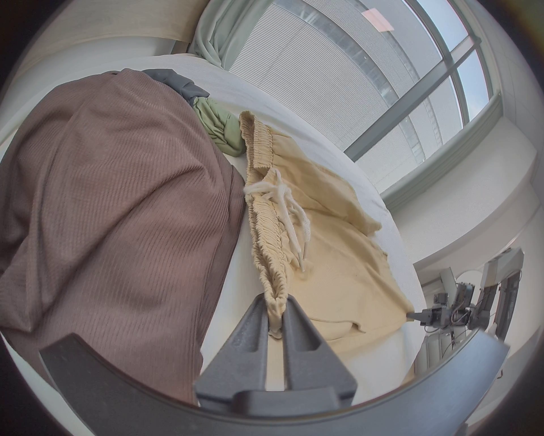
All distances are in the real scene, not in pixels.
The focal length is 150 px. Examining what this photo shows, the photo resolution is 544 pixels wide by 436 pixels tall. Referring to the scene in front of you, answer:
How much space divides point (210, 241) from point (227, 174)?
95mm

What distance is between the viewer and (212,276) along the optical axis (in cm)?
11.7

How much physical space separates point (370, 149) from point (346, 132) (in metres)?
0.281

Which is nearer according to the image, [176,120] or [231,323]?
[231,323]

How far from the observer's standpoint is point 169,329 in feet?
0.224

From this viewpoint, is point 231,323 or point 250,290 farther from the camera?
point 250,290

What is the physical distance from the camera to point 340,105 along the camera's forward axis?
984mm

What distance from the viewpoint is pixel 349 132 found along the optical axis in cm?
117.8

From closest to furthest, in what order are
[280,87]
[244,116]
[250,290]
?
[250,290] < [244,116] < [280,87]

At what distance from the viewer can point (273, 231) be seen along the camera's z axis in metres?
0.120

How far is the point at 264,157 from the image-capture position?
0.585ft

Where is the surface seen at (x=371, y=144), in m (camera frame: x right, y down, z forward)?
(0.945, -0.687, 1.123)

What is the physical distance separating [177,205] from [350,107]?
4.922 feet

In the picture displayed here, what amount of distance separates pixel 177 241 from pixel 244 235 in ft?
0.258

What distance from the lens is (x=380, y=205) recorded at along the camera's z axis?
0.913 metres

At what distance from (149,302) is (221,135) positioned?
0.766 ft

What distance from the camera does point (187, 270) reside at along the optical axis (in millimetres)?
100

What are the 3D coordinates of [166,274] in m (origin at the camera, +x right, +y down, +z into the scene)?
(-0.074, 0.040, 0.086)

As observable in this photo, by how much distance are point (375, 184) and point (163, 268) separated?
1996 millimetres

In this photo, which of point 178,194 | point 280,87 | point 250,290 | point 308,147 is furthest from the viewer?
point 280,87

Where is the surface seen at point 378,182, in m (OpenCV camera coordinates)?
(1.278, -0.426, 1.481)

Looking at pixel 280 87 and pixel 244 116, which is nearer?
pixel 244 116

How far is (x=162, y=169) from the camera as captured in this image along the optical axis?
99 mm
